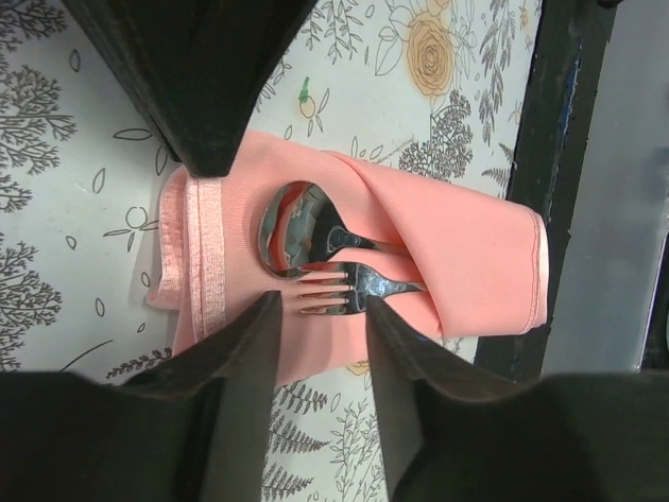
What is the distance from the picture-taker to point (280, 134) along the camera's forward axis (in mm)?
161

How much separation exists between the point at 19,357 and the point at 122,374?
0.095 ft

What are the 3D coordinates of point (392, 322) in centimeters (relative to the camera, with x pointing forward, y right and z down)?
(11.3, 1.6, 1.9)

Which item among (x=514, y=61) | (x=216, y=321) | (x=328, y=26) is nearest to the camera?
(x=216, y=321)

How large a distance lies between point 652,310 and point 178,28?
82.9 centimetres

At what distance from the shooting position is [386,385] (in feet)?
0.284

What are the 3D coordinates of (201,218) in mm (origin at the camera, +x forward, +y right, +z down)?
(127, -41, -10)

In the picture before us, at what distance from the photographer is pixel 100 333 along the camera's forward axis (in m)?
0.125

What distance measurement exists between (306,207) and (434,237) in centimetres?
7.2

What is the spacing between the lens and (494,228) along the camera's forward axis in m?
0.228

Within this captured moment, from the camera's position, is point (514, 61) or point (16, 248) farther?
point (514, 61)

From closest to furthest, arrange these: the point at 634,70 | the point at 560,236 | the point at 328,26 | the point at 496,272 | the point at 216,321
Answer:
the point at 216,321 < the point at 328,26 < the point at 496,272 < the point at 560,236 < the point at 634,70

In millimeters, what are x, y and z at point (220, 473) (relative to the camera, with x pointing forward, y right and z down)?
(67, -19, 36)

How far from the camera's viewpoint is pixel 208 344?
9.5cm

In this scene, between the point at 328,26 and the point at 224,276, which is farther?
the point at 328,26

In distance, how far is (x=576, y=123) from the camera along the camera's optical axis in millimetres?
356

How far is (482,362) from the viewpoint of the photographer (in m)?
0.296

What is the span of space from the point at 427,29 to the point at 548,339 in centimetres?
29.4

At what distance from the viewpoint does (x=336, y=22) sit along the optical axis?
0.172 meters

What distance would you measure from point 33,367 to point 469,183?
9.12 inches

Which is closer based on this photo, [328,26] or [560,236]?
[328,26]

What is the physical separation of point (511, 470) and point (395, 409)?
0.038 metres

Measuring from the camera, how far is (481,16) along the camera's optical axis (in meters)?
0.243
